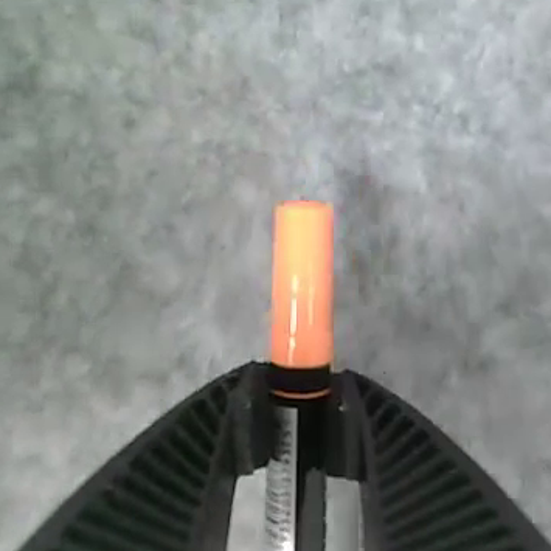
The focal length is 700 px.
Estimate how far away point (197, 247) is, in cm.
13.4
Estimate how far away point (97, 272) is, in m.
0.13
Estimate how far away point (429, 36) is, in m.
0.13
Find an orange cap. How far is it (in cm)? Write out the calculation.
Position in the image: (301, 283)
Opposite edges: (300, 200), (300, 368)
Apparent size = 368 − 200 = 168 px
Physical size ≈ 2.7 cm
Distance = focal length × physical size / apparent size = 700 × 2.7 / 168 = 11.3 cm
